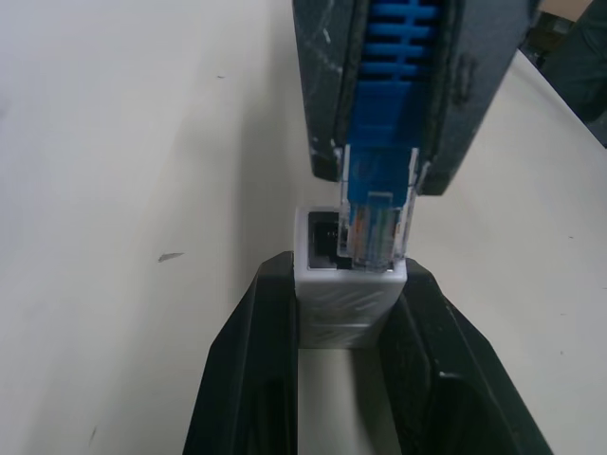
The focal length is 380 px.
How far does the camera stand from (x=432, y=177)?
0.059m

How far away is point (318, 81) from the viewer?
0.180 feet

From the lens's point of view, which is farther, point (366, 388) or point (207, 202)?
point (207, 202)

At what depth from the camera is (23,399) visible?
3.20 inches

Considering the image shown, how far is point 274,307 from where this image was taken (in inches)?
2.63

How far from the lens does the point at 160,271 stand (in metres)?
0.104

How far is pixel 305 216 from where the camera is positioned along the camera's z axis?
77 mm

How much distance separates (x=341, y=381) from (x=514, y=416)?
0.038m

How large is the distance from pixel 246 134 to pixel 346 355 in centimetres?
10.2

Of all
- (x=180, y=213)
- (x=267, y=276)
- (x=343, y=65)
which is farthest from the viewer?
(x=180, y=213)

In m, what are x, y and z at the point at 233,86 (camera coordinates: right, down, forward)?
(-0.034, -0.070, 0.182)

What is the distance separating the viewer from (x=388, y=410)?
0.271 feet

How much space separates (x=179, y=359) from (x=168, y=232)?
0.041 meters

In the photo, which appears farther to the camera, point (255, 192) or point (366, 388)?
point (255, 192)

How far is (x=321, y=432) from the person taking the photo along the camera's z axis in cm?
7.9

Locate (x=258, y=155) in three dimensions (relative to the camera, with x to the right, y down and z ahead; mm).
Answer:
(-17, -28, 145)

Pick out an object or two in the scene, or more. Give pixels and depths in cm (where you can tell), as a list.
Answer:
- blue cable (379, 233)
- white coupler (347, 285): 6.8 cm
